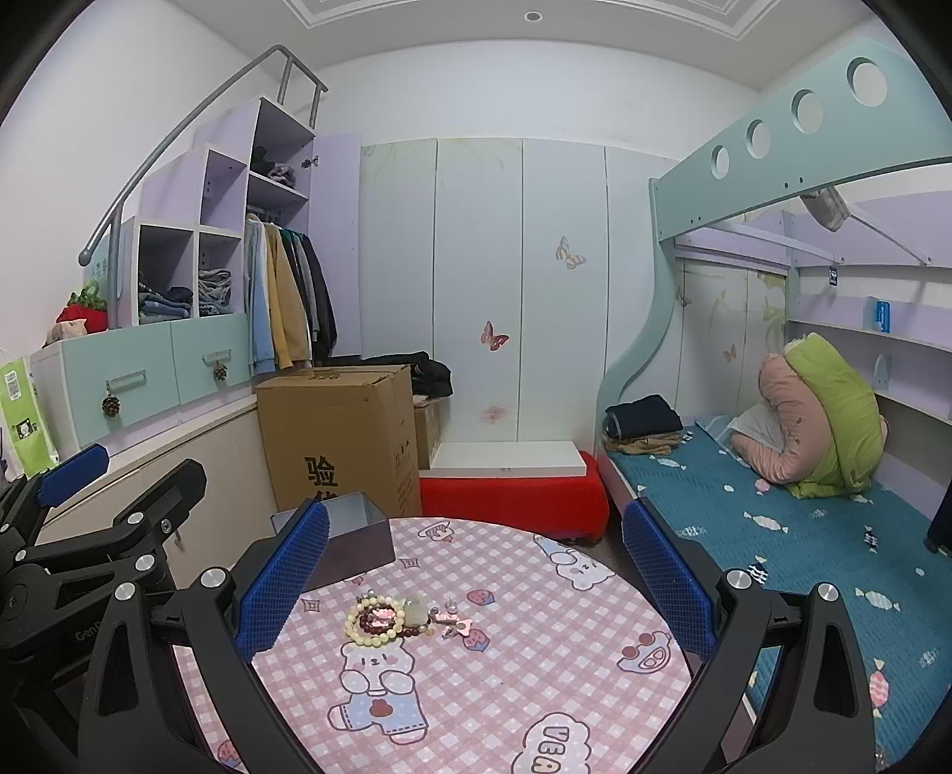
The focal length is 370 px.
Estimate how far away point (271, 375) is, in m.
1.19
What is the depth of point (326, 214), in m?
1.46
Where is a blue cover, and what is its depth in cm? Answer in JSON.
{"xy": [692, 479], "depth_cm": 117.0}
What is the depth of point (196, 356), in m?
0.85
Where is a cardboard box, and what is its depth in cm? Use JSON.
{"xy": [428, 415], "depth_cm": 147.2}
